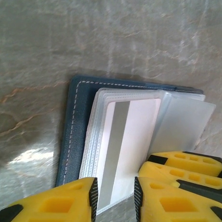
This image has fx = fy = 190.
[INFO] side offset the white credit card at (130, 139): right by 1.0 cm
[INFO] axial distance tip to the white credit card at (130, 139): 4.8 cm
